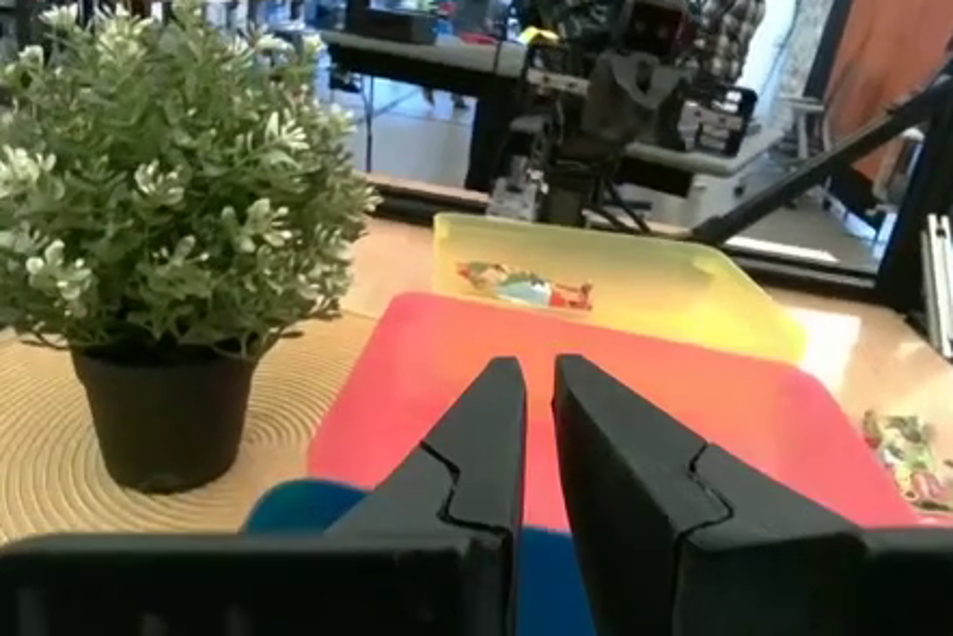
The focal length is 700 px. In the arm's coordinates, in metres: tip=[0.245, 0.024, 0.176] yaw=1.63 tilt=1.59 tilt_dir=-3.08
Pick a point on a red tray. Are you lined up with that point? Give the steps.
Red tray: pixel (755, 406)
Where the gripper would land if it went straight down: below the image
Error right in the image ≈ 0.173 m
Error up in the image ≈ 0.247 m
Image right, in the arm's axes = (cos(yaw), sin(yaw)) = (cos(1.63), sin(1.63)) = (-0.059, 0.998)
Image up, in the arm's axes = (-sin(yaw), cos(yaw)) = (-0.998, -0.059)
Move = error right × image right + error up × image up = 0.173 × (-0.059, 0.998) + 0.247 × (-0.998, -0.059) = (-0.257, 0.158) m
Target = tip + move = (0.245, 0.024) + (-0.257, 0.158) = (-0.012, 0.182) m
Length of the move = √((-0.257)² + 0.158²) = 0.302 m
Lined up (within 0.02 m)? 0.302 ≥ 0.02, so no
